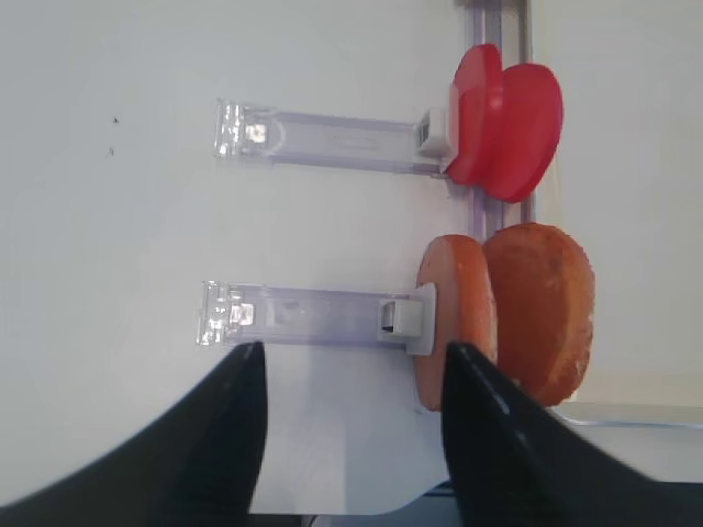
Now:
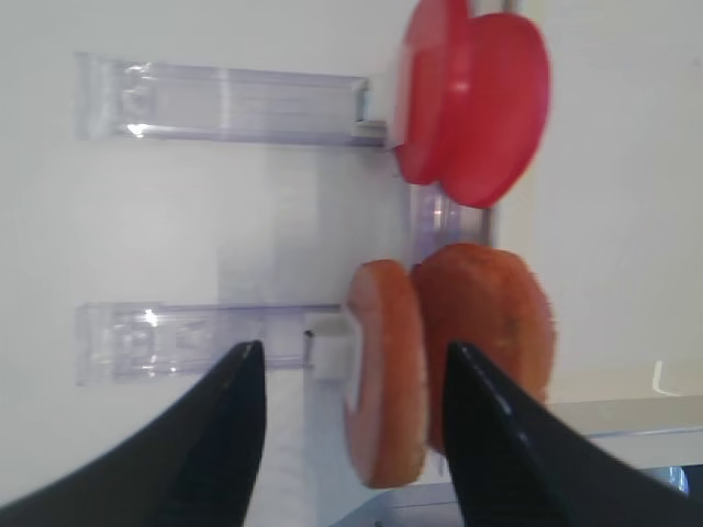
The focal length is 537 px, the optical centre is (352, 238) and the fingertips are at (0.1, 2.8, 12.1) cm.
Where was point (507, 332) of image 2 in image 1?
[553, 272]
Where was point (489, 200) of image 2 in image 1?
[524, 191]
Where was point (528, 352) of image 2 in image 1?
[573, 284]
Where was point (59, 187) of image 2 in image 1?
[198, 191]
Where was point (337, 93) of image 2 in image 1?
[401, 135]
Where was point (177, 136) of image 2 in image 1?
[286, 160]
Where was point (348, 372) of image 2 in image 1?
[423, 330]
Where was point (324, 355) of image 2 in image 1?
[402, 316]
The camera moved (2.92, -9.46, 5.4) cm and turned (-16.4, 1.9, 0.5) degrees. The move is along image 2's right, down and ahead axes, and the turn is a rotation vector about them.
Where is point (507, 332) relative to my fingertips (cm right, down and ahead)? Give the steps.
Match in image 1: (553, 272)
Lens distortion: small
With the camera's turn undone = (553, 272) rotated by (16.4, -1.9, -0.5) degrees = (537, 115)
Disparity in y = 115 − 332 = -217 px
Pixels from centre = 115 − 238 = -123 px
Depth = (focal length × move down − pixels from centre × move ahead) / disparity = (537 × (-9.46) − (-123) × 5.4) / (-217) = (-5080.02 − (-664.2)) / (-217) = -4415.82 / (-217) = 20.3 cm
Right of the camera = (x − centre x) × depth / focal length = (507 − 352) × 20.3 / 537 = 5.9 cm
Down from the camera = (y − centre y) × depth / focal length = (332 − 238) × 20.3 / 537 = 3.6 cm
From the fingertips = (right, down, depth) − fingertips = (5.9, 3.6, 20.3) − (0.1, 2.8, 12.1) = (5.8, 0.8, 8.2) cm
Between the fingers? no
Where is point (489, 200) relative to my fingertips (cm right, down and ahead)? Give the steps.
Match in image 1: (524, 191)
Lens distortion: small
With the camera's turn undone = (524, 191) rotated by (16.4, -1.9, -0.5) degrees = (515, 27)
Disparity in y = 27 − 200 = -173 px
Pixels from centre = 27 − 238 = -211 px
Depth = (focal length × move down − pixels from centre × move ahead) / disparity = (537 × (-9.46) − (-211) × 5.4) / (-173) = (-5080.02 − (-1139.4)) / (-173) = -3940.62 / (-173) = 22.8 cm
Right of the camera = (x − centre x) × depth / focal length = (489 − 352) × 22.8 / 537 = 5.8 cm
Down from the camera = (y − centre y) × depth / focal length = (200 − 238) × 22.8 / 537 = -1.6 cm
From the fingertips = (right, down, depth) − fingertips = (5.8, -1.6, 22.8) − (0.1, 2.8, 12.1) = (5.7, -4.4, 10.7) cm
Between the fingers? no
